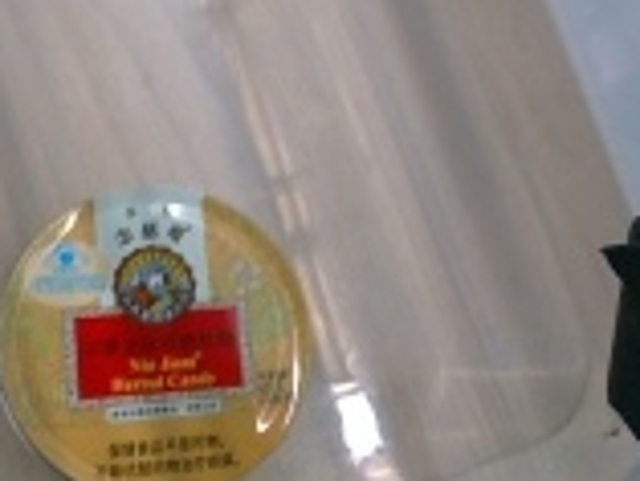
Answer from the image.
Prompt: Is it the point at (x=193, y=438) or the point at (x=140, y=10) that's closer to the camera? Answer in a sentence.
Response: In the comparison between the point at (x=193, y=438) and the point at (x=140, y=10), the closer to the camera is the point at (x=193, y=438).

Prompt: Is the point at (x=63, y=201) further back in the scene than the point at (x=560, y=405)?
Response: No.

Prompt: the depth at the point at (x=67, y=26)? Answer in a sentence.
Response: The camera depth at the point at (x=67, y=26) is 22.8 cm.

Prompt: Checking: how far is the point at (x=193, y=250) from my camera right now? Answer in a sentence.
Response: The camera's distance to the point at (x=193, y=250) comes out to 20.0 cm.

Prompt: Has the point at (x=336, y=458) got more than 30 cm of space between it and the camera?
Response: No.

